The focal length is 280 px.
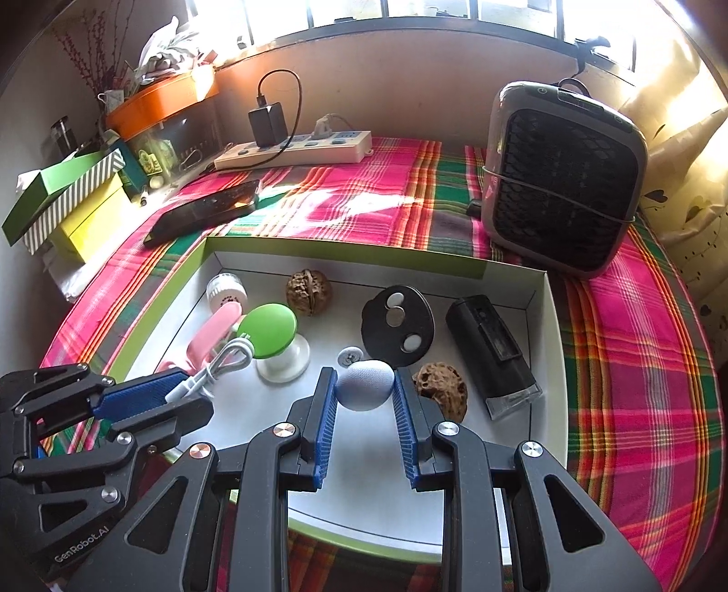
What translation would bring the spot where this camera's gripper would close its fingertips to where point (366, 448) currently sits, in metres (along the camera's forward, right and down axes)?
(-0.008, 0.001, 0.032)

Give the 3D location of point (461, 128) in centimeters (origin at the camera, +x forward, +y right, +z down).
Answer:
(36.6, 16.0, -28.5)

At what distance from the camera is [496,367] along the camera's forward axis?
0.119m

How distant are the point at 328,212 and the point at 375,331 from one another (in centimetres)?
14.8

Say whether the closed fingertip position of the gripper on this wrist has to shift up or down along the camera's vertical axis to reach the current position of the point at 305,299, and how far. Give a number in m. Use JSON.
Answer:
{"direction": "up", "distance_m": 0.040}

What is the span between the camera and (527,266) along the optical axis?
0.608ft

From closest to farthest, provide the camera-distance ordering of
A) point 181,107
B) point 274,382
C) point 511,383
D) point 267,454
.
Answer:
point 267,454 → point 511,383 → point 274,382 → point 181,107

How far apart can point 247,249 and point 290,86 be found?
1.392 feet

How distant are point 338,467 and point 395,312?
3.21 inches

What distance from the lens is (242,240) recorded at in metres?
0.185

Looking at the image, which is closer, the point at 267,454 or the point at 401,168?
the point at 267,454

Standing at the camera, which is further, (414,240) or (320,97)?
(320,97)

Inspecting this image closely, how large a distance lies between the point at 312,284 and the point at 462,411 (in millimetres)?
106

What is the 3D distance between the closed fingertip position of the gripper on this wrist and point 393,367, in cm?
1.8

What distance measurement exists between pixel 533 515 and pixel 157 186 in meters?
0.670

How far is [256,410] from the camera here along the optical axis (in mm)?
138

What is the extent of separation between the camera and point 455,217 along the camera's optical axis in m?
0.230

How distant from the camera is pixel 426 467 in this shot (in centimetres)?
6.7

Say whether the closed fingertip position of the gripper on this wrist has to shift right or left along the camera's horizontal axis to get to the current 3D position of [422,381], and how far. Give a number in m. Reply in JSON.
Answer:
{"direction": "right", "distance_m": 0.026}

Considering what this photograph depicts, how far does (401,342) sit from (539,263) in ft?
0.434

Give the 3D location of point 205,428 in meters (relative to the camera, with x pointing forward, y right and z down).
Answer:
(0.131, -0.089, 0.070)

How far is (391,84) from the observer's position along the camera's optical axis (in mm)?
351

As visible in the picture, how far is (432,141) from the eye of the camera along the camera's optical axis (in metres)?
0.374

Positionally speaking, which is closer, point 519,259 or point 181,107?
point 519,259

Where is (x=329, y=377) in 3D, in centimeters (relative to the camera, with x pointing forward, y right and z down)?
(10.9, -1.3, 2.9)

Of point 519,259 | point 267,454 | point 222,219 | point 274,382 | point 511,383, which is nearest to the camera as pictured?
point 267,454

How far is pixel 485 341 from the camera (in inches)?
5.04
